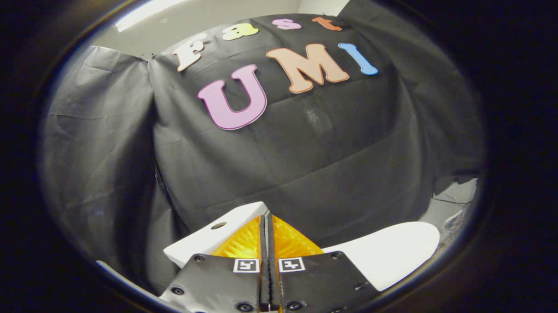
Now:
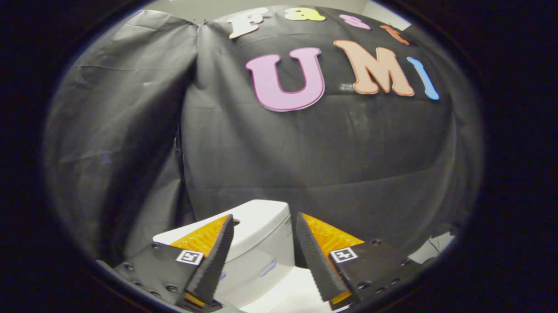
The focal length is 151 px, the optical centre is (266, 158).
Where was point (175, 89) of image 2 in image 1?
[143, 130]
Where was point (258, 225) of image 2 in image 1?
[244, 220]
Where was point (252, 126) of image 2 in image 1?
[216, 147]
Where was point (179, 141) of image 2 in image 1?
[160, 176]
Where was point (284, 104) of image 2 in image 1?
[237, 122]
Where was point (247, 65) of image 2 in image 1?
[199, 95]
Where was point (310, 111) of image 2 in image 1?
[261, 121]
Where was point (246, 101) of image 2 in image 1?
[206, 128]
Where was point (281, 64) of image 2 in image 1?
[227, 87]
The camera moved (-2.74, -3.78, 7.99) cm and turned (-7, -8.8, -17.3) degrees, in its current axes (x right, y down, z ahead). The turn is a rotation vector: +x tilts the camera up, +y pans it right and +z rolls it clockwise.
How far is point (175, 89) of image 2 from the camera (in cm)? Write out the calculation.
Match in image 1: (143, 130)
Lens distortion: too large to triangulate
Estimated depth ≈ 49.8 cm
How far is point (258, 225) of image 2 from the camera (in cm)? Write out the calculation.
Match in image 1: (244, 220)
Lens distortion: too large to triangulate
Estimated depth ≈ 25.7 cm
